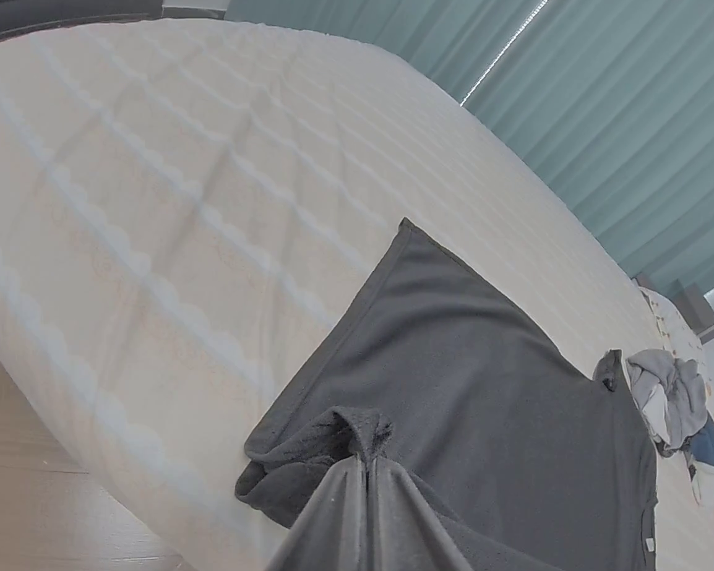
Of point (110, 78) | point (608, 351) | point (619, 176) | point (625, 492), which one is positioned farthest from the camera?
point (619, 176)

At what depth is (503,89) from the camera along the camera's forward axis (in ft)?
4.374

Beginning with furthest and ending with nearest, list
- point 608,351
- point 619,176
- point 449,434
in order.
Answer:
point 619,176, point 608,351, point 449,434

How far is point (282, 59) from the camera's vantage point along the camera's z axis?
0.524m

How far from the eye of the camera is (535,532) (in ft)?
0.707

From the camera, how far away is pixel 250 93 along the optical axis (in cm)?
39.3

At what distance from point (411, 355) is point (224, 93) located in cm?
38.8

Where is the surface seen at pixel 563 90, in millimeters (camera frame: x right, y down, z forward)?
(950, -920, 1202)

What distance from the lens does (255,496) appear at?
0.143 metres

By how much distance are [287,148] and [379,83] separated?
52.3 centimetres

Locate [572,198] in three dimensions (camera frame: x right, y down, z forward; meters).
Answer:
(1.107, -0.463, 1.443)

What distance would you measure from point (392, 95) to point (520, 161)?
0.687 metres

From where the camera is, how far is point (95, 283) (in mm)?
172

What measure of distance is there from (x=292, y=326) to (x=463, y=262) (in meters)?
0.249

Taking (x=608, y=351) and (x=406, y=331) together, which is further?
(x=608, y=351)

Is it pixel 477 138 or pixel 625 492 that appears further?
pixel 477 138

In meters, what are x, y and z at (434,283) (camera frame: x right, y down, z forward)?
(0.082, -0.002, 0.335)

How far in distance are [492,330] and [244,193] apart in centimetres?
29.4

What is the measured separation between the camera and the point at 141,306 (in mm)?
181

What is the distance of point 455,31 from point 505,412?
1.722m

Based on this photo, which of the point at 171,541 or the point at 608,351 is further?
the point at 608,351

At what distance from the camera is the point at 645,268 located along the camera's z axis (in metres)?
1.413

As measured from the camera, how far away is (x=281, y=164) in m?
0.332
